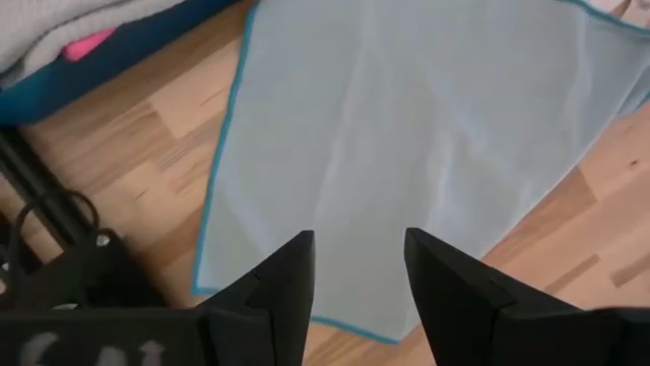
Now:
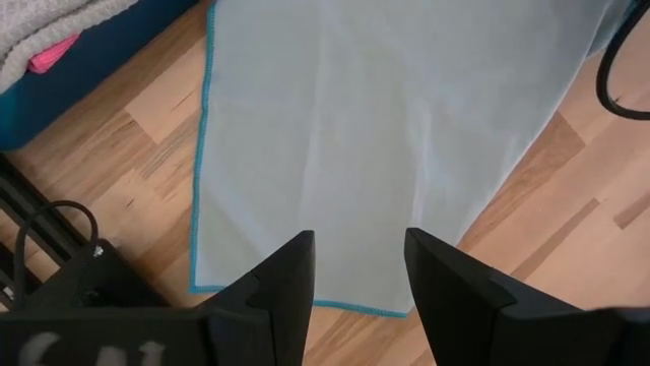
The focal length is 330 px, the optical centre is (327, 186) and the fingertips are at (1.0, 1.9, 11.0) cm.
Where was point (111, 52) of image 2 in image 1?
[144, 42]
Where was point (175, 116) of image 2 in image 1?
[199, 113]
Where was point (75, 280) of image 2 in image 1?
[78, 268]
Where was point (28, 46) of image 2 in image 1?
[66, 33]
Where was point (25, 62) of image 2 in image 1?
[60, 48]
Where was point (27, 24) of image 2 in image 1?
[69, 11]
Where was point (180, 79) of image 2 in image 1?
[210, 76]
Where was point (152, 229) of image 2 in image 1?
[161, 223]
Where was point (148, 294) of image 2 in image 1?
[150, 290]
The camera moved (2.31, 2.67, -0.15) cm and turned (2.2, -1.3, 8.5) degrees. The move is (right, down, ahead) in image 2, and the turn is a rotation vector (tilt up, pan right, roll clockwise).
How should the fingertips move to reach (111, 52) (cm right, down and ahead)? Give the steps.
In image 1: (144, 42)
Lens distortion: small
Corrected for the turn = (144, 42) rotated by (-2.2, 1.3, -8.5) degrees = (138, 86)
Disparity in y = 86 - 52 = 34 px
Pixels from centre = 86 - 186 = -100 px
Depth = (focal length * move down - pixels from centre * move ahead) / disparity = (330 * 2.67 - (-100) * (-0.15)) / 34 = (881.1 - 15) / 34 = 866.1 / 34 = 25.5 cm
Right of the camera: about -17.0 cm
Down from the camera: about -10.5 cm
From the fingertips = (right, down, depth) - fingertips = (-17.0, -10.5, 25.5) - (1.0, 1.9, 11.0) = (-18.0, -12.4, 14.5) cm
Between the fingers? no
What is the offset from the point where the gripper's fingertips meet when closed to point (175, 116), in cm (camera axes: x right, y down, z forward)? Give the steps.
In image 1: (199, 113)
Lens distortion: small
Corrected for the turn = (199, 113) rotated by (-2.2, 1.3, -8.5) degrees = (200, 146)
Disparity in y = 146 - 116 = 30 px
Pixels from centre = 146 - 186 = -40 px
Depth = (focal length * move down - pixels from centre * move ahead) / disparity = (330 * 2.67 - (-40) * (-0.15)) / 30 = (881.1 - 6) / 30 = 875.1 / 30 = 29.2 cm
Right of the camera: about -13.6 cm
Down from the camera: about -6.3 cm
From the fingertips = (right, down, depth) - fingertips = (-13.6, -6.3, 29.2) - (1.0, 1.9, 11.0) = (-14.6, -8.2, 18.2) cm
Between the fingers? no
